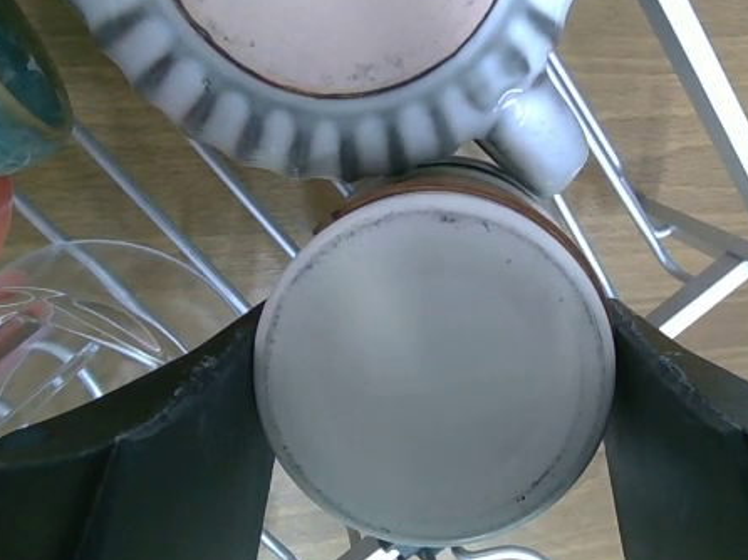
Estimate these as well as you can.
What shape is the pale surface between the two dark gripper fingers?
It is round, like a flat disc.
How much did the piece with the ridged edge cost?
Can't tell from the photo.
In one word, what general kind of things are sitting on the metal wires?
Dishes
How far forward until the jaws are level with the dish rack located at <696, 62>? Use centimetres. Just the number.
5.2
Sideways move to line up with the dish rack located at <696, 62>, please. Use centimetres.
right by 6.2
